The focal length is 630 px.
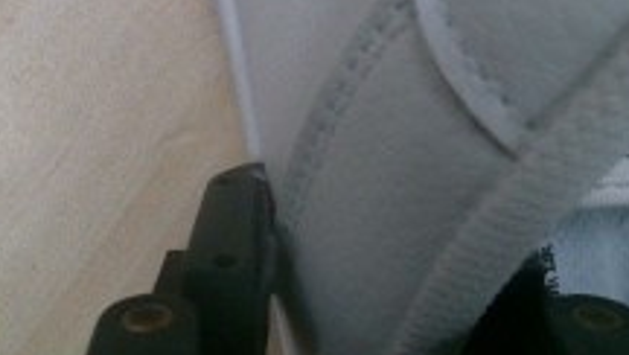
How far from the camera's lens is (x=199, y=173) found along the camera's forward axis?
0.142m

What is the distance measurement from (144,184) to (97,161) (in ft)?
0.038

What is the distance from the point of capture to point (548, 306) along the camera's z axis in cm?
7.4

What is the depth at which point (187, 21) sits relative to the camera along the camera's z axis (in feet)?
0.457

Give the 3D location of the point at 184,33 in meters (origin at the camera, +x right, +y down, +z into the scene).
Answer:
(-0.029, -0.032, 0.139)

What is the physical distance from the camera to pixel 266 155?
116 millimetres

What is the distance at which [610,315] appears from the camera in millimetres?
73

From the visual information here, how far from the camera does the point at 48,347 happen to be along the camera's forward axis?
0.139 meters

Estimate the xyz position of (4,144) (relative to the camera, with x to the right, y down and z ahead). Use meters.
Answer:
(-0.068, -0.007, 0.134)

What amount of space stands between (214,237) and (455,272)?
3.3 cm

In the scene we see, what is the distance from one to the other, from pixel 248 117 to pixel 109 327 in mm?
77

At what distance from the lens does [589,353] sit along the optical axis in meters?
0.066

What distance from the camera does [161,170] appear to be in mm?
141

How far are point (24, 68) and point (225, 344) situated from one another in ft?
0.297

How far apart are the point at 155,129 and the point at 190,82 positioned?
0.51 inches

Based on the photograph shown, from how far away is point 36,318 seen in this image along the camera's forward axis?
0.138 meters

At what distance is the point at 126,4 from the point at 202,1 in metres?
0.017

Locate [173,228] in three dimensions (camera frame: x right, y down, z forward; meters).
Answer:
(-0.032, 0.012, 0.142)
